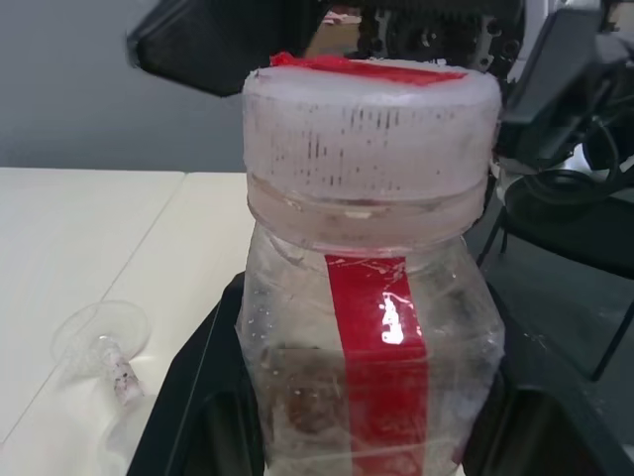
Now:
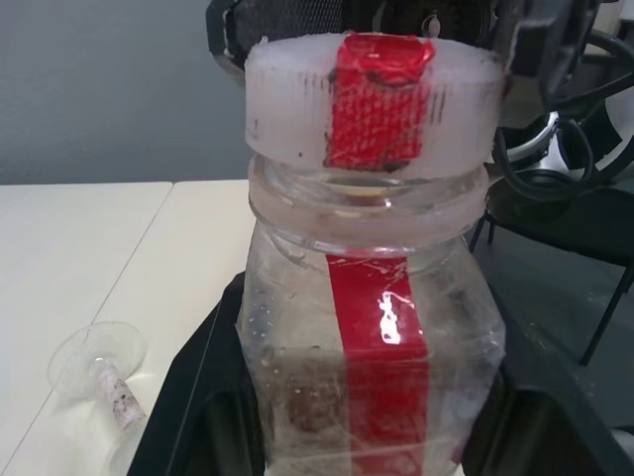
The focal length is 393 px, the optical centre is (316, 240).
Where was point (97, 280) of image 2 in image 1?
[106, 262]
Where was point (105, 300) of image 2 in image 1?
[113, 282]
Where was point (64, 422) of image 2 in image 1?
[66, 398]
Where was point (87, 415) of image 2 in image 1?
[90, 391]
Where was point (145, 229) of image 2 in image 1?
[156, 216]
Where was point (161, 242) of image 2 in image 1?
[172, 229]
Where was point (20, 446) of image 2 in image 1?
[21, 418]
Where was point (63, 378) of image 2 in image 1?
[67, 354]
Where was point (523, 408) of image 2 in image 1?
on the gripper
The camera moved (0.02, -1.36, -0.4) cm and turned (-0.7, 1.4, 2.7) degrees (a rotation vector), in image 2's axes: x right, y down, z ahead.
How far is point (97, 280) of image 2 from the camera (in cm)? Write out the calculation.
Same point in image 1: (106, 262)
Lens distortion: small
Corrected for the turn = (106, 262) rotated by (0.7, -1.4, -2.7) degrees = (95, 268)
Parallax in y = 268 − 280 = -12 px
Pixels from centre = 268 − 240 = 28 px
Depth = (focal length × move down − pixels from centre × move ahead) / parallax = (393 × (-1.36) − 28 × (-0.4)) / (-12) = (-534.48 − (-11.2)) / (-12) = -523.28 / (-12) = 43.6 cm
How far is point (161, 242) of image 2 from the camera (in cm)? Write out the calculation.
Same point in image 1: (172, 229)
Lens distortion: small
Corrected for the turn = (172, 229) rotated by (0.7, -1.4, -2.7) degrees = (160, 231)
Parallax in y = 231 − 242 = -11 px
Pixels from centre = 231 − 240 = -9 px
Depth = (focal length × move down − pixels from centre × move ahead) / parallax = (393 × (-1.36) − (-9) × (-0.4)) / (-11) = (-534.48 − 3.6) / (-11) = -538.08 / (-11) = 48.9 cm
